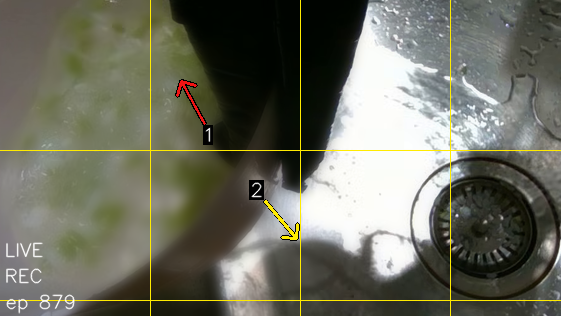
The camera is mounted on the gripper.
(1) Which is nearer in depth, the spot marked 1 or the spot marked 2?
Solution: The spot marked 1.
